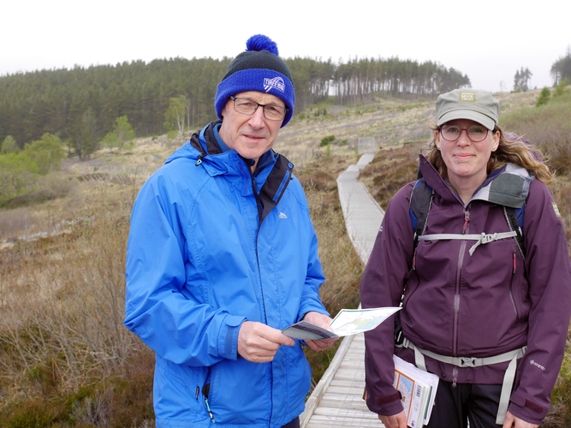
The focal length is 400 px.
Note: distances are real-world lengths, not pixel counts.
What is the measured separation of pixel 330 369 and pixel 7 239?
20752mm

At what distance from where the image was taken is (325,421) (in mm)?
3248

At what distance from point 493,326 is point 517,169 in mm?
690

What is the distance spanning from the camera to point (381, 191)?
14.5 meters

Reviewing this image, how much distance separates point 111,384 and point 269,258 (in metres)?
3.10

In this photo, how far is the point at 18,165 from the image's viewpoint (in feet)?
112

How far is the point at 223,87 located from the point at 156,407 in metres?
1.27

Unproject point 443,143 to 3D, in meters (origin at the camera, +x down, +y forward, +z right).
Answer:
(-0.33, 1.88, 0.73)

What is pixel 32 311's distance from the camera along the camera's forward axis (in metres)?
4.70

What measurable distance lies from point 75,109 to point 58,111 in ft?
10.1

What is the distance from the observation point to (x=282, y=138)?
5113 centimetres

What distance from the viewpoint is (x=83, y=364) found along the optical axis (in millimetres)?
4287

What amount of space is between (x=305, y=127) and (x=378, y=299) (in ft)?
193

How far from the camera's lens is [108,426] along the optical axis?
344 centimetres

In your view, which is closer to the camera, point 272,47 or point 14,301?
point 272,47

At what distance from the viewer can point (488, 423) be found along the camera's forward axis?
1751 mm

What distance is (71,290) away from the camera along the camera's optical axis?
4608 millimetres

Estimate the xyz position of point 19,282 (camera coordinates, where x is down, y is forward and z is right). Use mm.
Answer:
(869, 5031, -3403)

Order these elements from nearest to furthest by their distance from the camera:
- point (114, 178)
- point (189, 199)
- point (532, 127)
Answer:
point (189, 199) < point (532, 127) < point (114, 178)

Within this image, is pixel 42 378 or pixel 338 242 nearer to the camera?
pixel 42 378

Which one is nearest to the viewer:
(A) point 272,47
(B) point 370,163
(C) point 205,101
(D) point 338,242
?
(A) point 272,47

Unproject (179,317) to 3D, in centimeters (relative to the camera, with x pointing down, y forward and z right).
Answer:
(34, 130, -35)

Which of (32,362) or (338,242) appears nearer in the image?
(32,362)
